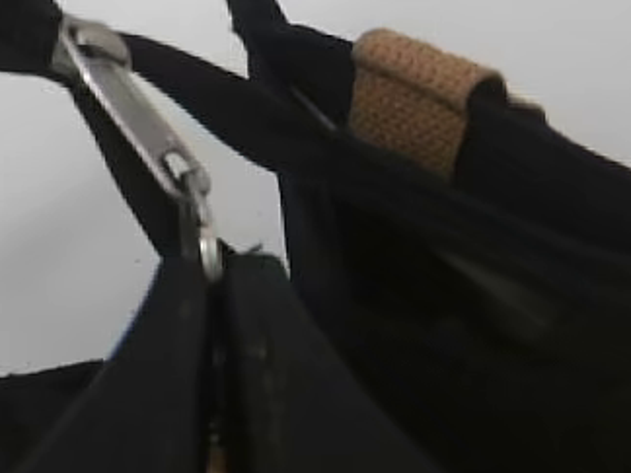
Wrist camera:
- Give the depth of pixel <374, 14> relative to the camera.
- 17 inches
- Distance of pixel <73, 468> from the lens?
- 3 inches
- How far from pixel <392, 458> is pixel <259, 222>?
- 13 inches
